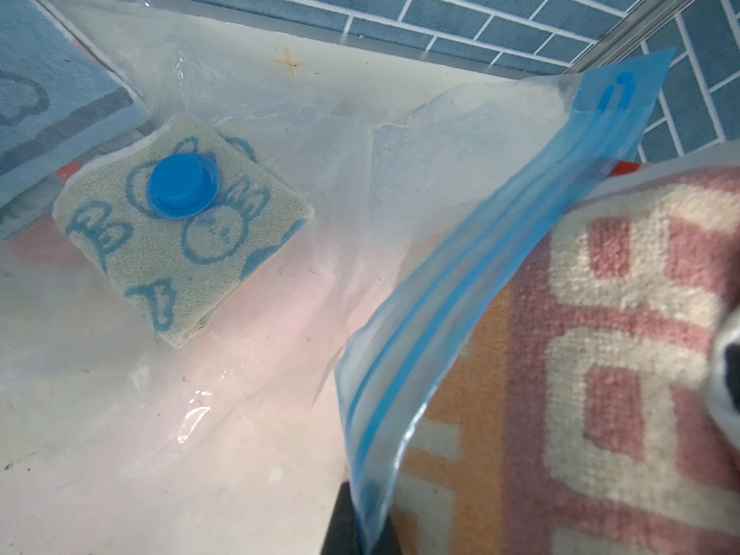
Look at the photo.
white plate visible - NO
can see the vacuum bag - YES
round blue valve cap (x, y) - (184,184)
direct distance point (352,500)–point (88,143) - 30.9 centimeters
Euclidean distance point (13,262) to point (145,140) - 11.6 centimeters
